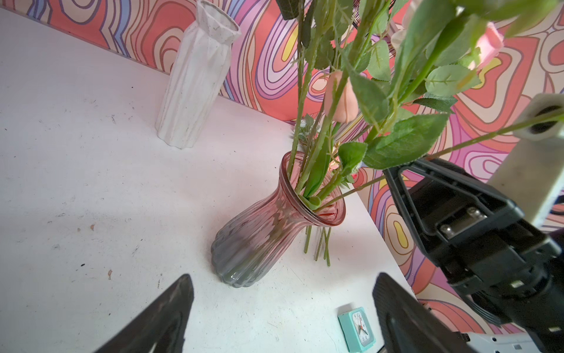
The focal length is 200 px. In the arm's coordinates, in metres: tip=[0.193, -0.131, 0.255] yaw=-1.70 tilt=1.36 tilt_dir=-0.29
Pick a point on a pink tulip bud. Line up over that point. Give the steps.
Pink tulip bud: at (347, 107)
Spot straight below the gripper: below the image
Gap right in the image ≈ 0.041 m
Gap up in the image ≈ 0.147 m
Image right, in the arm's axes = (cos(yaw), sin(yaw)) = (cos(-1.70), sin(-1.70)) = (-0.129, -0.992)
Image up, in the arm's axes = (-sin(yaw), cos(yaw)) = (0.992, -0.129)
Move = gap right × image right + gap up × image up = 0.041 × (-0.129, -0.992) + 0.147 × (0.992, -0.129) = (0.141, -0.060) m
New position = tip + move = (0.193, -0.131) + (0.141, -0.060) = (0.334, -0.191) m
Length of the move = √(0.141² + (-0.060)²) = 0.153 m
Lined up before moving (within 0.02 m)? 0.153 ≥ 0.02, so no
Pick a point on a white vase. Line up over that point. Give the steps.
White vase: at (200, 68)
Spot straight below the gripper: below the image
Gap right in the image ≈ -0.107 m
Gap up in the image ≈ 0.302 m
Image right, in the arm's axes = (cos(yaw), sin(yaw)) = (cos(-1.70), sin(-1.70)) = (-0.129, -0.992)
Image up, in the arm's axes = (-sin(yaw), cos(yaw)) = (0.992, -0.129)
Move = gap right × image right + gap up × image up = -0.107 × (-0.129, -0.992) + 0.302 × (0.992, -0.129) = (0.313, 0.067) m
New position = tip + move = (0.193, -0.131) + (0.313, 0.067) = (0.506, -0.064) m
Length of the move = √(0.313² + 0.067²) = 0.320 m
Lined up before moving (within 0.02 m)? 0.320 ≥ 0.02, so no
